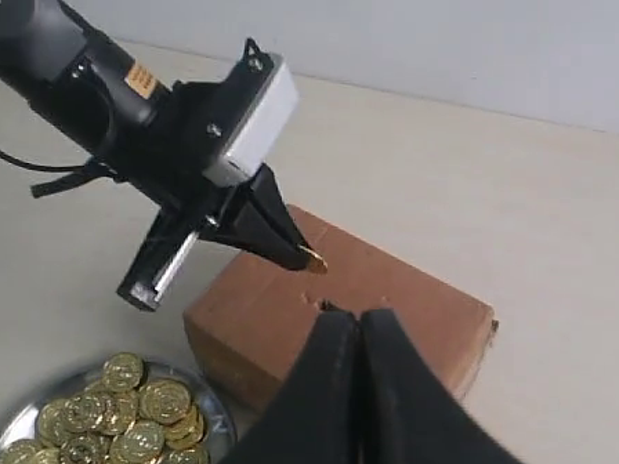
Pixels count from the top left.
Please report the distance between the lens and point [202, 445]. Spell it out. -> Fifty-seven centimetres.
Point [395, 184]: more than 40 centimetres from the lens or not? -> Yes.
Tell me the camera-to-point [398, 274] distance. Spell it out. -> Fifty-three centimetres.
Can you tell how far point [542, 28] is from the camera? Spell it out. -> Sixty-eight centimetres.
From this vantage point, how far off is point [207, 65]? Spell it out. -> Eighty-eight centimetres.
